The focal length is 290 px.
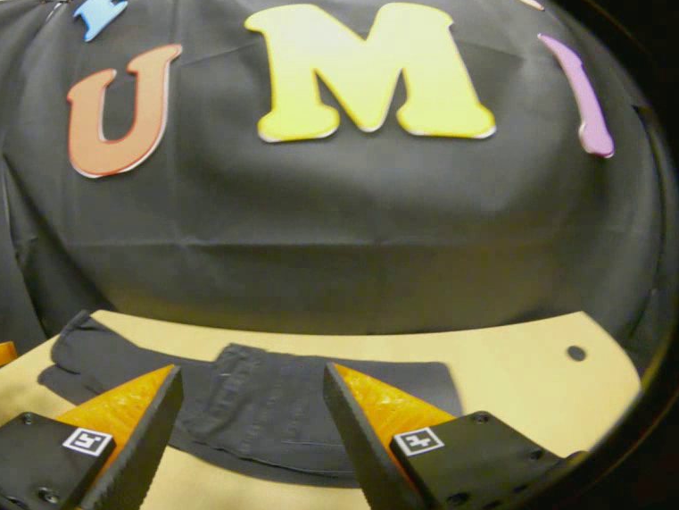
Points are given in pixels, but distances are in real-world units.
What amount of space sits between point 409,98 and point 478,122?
12.4cm

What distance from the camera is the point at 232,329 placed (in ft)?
1.697

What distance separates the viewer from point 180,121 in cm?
40.4

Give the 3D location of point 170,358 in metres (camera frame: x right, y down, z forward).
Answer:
(-0.262, 0.198, 0.378)

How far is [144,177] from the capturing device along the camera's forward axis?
426 mm

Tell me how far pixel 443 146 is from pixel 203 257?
461 mm

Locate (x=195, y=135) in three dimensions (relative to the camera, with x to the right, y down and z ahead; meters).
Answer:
(-0.236, -0.242, 0.412)

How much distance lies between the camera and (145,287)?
0.489 metres

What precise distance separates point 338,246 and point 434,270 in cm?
17.1

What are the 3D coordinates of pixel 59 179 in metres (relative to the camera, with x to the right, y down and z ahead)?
(-0.641, -0.213, 0.407)

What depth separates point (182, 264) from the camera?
0.472m

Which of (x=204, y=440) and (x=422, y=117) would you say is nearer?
(x=204, y=440)

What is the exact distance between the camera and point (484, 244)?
0.448 meters

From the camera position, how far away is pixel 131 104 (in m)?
0.389

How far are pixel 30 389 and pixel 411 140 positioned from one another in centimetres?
75.1

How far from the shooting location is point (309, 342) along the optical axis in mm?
492

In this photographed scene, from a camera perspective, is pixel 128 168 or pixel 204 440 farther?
pixel 128 168

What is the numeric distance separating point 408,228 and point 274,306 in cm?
27.6

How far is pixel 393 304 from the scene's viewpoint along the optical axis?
0.494m

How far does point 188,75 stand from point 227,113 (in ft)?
0.450

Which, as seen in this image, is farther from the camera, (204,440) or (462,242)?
(462,242)
